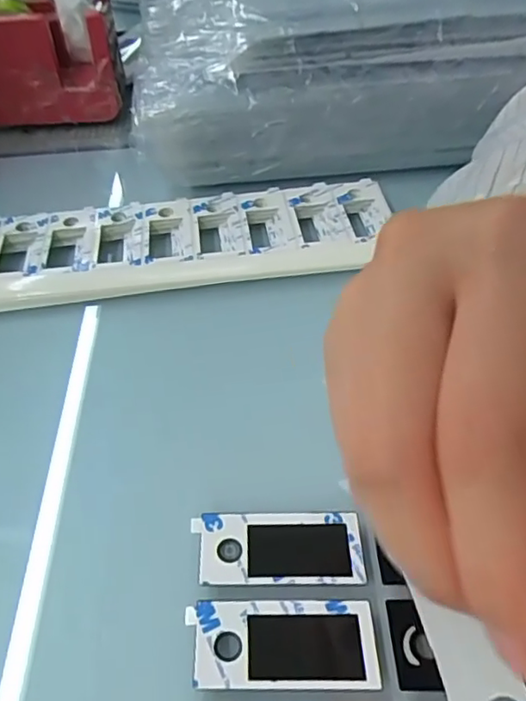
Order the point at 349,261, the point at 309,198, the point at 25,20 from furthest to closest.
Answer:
1. the point at 25,20
2. the point at 309,198
3. the point at 349,261

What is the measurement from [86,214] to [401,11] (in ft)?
0.708

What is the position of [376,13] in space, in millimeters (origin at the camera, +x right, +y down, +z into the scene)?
(64, -191, 333)

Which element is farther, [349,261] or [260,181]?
[260,181]

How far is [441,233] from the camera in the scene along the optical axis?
123mm

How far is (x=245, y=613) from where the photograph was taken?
20.6cm

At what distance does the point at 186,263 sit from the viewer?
0.322 m

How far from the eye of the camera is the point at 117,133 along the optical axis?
17.64 inches

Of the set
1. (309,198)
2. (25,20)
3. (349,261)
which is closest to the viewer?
(349,261)

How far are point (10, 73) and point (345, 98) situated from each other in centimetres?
25.2

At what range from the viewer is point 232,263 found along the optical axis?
0.324 metres

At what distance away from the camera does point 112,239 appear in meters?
0.351

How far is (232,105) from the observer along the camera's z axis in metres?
0.340

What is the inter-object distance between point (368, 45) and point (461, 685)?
0.320 m

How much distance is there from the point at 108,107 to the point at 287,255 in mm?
224

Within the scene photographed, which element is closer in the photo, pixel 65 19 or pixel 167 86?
pixel 167 86

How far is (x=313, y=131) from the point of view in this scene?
356mm

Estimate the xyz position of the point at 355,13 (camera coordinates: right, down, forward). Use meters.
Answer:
(0.051, -0.190, 0.332)

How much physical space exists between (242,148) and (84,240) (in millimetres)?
112

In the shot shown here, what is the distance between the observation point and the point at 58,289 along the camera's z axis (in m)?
0.312

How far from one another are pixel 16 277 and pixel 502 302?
271 mm

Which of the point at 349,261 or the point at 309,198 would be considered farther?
the point at 309,198

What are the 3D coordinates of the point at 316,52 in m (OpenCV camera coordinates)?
(0.030, -0.172, 0.337)
